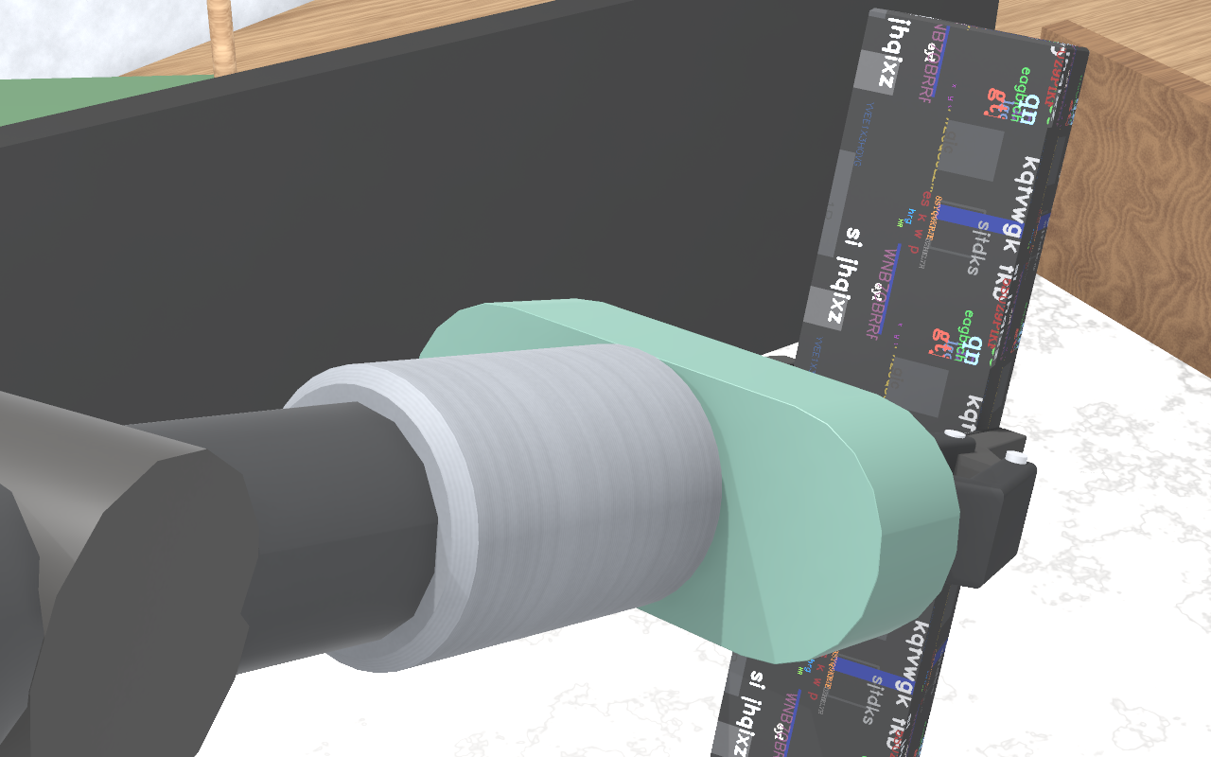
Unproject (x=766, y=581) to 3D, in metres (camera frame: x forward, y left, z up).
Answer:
(0.350, -0.030, -0.038)

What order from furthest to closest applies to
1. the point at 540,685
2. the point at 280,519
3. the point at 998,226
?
the point at 540,685
the point at 998,226
the point at 280,519

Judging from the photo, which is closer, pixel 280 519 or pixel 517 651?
pixel 280 519

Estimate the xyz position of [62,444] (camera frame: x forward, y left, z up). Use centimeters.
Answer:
(24.0, 6.9, -0.8)

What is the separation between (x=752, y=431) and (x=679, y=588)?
36 mm

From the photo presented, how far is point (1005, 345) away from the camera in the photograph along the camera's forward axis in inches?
17.19

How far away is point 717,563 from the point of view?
1.170 feet

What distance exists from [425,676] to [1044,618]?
28.0 centimetres

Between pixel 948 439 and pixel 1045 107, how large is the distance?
77 millimetres

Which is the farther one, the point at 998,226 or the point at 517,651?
the point at 517,651

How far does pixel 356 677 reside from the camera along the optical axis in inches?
31.71

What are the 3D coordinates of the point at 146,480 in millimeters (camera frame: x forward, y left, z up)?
(236, 58, -13)

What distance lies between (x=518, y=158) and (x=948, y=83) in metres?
0.551

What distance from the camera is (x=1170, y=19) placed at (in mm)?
3718

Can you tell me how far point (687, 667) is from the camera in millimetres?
816

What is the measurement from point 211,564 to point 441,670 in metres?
0.563

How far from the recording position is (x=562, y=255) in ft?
3.286

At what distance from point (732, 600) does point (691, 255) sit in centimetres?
71.0

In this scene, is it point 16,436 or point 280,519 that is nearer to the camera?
point 16,436

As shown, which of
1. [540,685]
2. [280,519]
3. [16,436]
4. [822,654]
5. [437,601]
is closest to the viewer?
[16,436]

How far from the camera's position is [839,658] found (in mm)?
446

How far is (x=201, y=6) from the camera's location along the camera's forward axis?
3.477 m

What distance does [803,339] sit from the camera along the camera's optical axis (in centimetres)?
43.8
